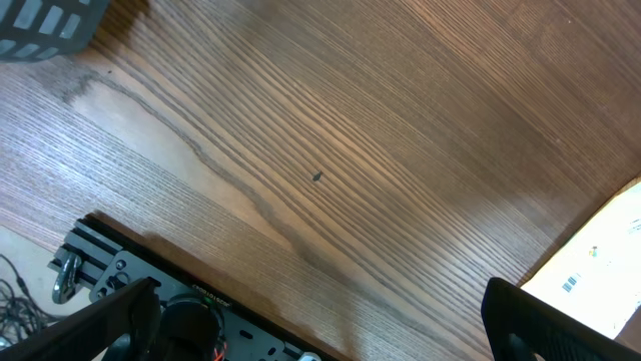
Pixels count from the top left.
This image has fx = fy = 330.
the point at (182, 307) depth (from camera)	32 centimetres.
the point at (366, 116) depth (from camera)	34 centimetres.
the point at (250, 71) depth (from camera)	32 centimetres.
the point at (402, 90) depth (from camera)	33 centimetres.
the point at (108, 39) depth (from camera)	30 centimetres.
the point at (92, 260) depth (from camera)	32 centimetres.
